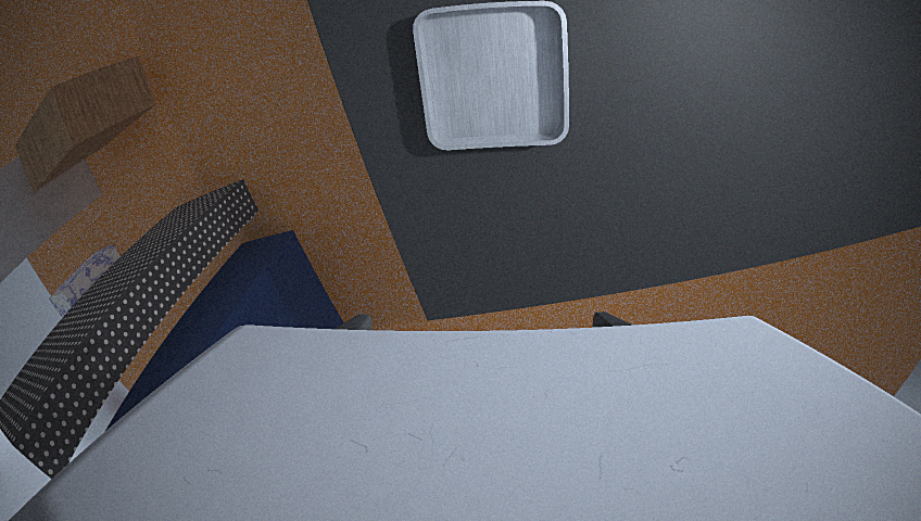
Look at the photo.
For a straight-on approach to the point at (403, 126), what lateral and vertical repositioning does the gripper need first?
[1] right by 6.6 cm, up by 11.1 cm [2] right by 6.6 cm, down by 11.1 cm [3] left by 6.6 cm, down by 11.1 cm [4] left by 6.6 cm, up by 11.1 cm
4
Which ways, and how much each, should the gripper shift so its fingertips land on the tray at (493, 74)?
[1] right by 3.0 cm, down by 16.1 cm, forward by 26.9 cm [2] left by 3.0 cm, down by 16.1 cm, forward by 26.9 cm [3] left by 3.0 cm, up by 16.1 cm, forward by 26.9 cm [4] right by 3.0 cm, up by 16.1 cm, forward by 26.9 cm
4
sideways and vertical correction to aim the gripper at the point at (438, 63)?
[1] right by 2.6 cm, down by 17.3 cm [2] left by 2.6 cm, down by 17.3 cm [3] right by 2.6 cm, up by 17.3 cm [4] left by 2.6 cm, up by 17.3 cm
4
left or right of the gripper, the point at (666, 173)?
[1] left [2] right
2
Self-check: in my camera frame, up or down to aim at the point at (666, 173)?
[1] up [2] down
1
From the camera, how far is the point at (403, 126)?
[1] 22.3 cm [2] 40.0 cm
2
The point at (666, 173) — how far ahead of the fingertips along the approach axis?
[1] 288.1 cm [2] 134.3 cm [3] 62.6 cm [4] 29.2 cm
4
